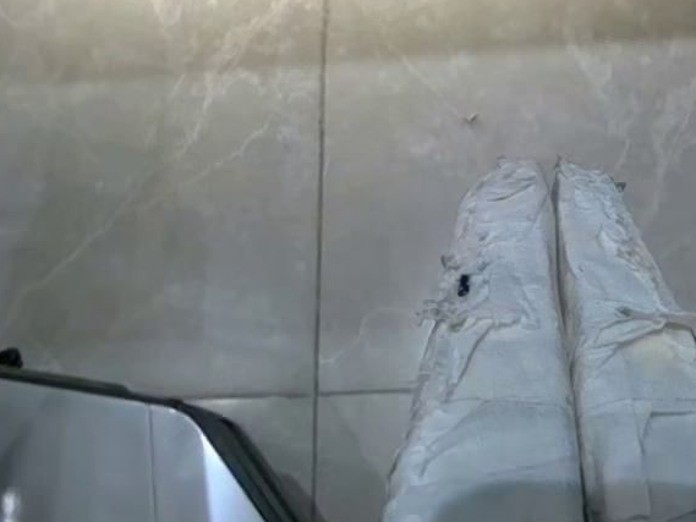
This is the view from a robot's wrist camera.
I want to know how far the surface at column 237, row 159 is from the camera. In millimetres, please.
The depth is 803 millimetres.
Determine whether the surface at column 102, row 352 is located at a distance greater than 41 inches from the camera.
nope
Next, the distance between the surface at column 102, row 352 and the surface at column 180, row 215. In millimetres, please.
I get 145 millimetres.
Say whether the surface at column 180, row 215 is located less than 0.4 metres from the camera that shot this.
nope
